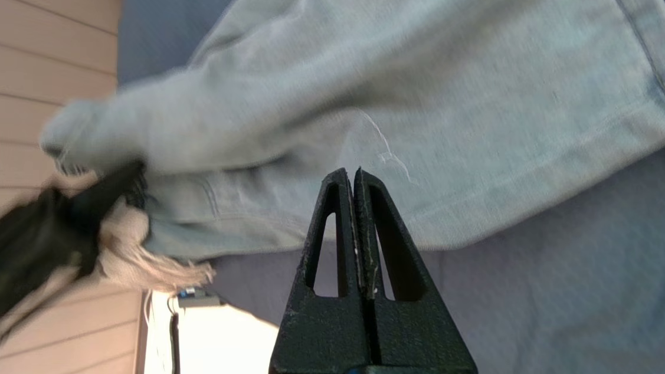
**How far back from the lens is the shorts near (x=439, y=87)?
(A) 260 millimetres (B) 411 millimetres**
(A)

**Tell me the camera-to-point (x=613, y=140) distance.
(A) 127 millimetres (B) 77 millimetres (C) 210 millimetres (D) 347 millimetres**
(C)

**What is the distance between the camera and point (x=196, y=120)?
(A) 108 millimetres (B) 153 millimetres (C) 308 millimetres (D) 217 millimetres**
(C)

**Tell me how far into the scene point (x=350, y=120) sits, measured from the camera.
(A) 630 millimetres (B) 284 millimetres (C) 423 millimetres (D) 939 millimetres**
(B)

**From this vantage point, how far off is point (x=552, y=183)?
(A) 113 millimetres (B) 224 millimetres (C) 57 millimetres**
(B)

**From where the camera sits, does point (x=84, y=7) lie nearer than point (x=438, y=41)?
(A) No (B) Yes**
(A)

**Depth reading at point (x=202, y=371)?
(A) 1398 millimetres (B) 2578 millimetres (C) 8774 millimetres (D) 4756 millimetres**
(A)

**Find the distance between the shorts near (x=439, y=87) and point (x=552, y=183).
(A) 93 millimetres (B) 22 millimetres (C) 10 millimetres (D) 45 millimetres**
(A)

